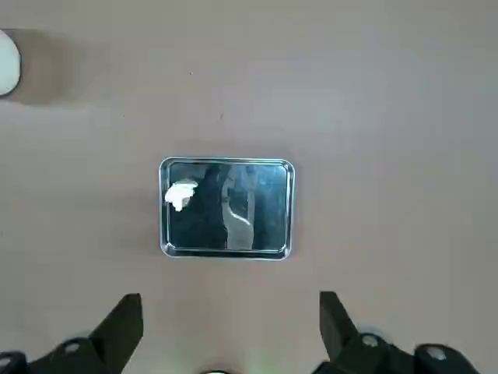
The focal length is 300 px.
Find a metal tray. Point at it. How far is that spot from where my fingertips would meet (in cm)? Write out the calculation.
Where the fingertips would meet: pixel (233, 294), depth ≈ 15.6 cm
Metal tray: pixel (236, 216), depth ≈ 61.2 cm
Ahead = object depth − fingertip depth = 61.2 − 15.6 = 45.6 cm
Right of the fingertips ≈ -2.0 cm
Down from the fingertips ≈ 0.2 cm
Total distance = √(ahead² + right² + down²) = √(45.6² + (-2.0)² + 0.2²) = 45.6 cm
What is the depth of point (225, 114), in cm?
58.8
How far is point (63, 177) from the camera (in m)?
0.610
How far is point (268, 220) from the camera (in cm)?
61.3
